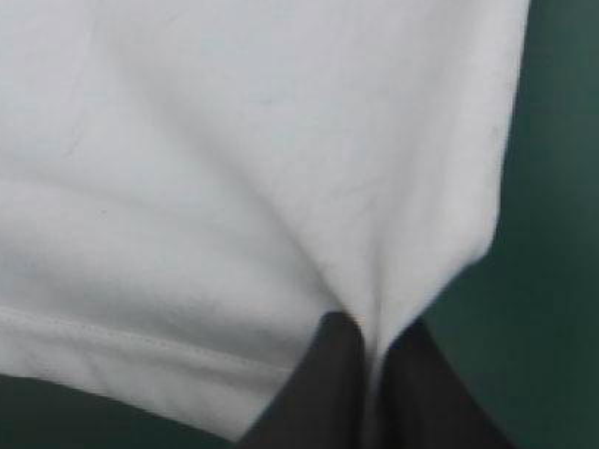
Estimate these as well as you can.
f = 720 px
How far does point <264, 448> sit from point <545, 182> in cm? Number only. 21.2
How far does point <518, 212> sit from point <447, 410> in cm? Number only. 19.4
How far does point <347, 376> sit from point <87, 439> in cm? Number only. 25.7
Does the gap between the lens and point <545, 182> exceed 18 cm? yes
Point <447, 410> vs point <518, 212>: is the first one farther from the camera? no
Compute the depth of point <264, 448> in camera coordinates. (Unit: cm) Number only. 8.1
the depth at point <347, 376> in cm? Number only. 9.7
